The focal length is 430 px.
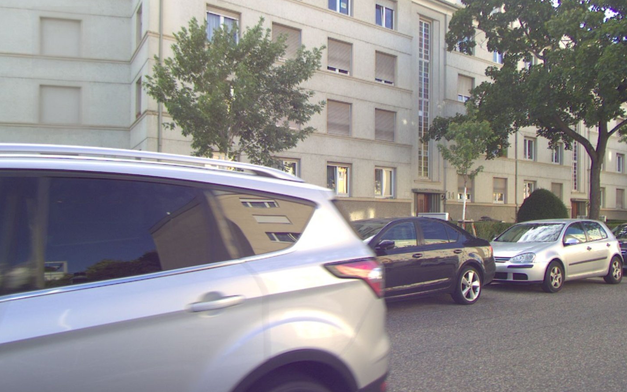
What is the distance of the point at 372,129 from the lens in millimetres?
23709

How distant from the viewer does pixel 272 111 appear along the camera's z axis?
11464mm

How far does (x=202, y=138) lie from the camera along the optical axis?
32.8 feet

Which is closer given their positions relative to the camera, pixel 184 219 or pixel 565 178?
pixel 184 219

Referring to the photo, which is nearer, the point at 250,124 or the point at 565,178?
the point at 250,124

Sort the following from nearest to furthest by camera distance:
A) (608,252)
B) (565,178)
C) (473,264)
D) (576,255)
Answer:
(473,264)
(576,255)
(608,252)
(565,178)

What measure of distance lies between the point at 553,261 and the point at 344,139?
14.5 m

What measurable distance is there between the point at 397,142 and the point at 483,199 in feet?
27.2

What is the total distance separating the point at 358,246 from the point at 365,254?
54 mm

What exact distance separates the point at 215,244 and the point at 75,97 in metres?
21.4

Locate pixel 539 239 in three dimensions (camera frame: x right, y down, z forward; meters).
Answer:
(4.60, 0.85, 9.03)

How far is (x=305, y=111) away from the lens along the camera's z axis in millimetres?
10465

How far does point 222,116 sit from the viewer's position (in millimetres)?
9673

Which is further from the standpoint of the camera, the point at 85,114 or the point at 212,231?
the point at 85,114

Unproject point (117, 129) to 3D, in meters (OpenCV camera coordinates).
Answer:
(-9.19, -2.98, 20.05)

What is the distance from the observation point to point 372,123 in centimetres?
2381

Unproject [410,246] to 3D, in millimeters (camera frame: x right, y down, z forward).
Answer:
(558, 284, 2536)

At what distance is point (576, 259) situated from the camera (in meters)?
9.40

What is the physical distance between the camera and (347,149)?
22.6 metres

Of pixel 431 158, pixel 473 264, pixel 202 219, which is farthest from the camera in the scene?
pixel 431 158

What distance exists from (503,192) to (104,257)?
31049mm

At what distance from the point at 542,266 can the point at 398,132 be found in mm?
16674

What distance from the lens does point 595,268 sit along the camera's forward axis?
9.91 metres
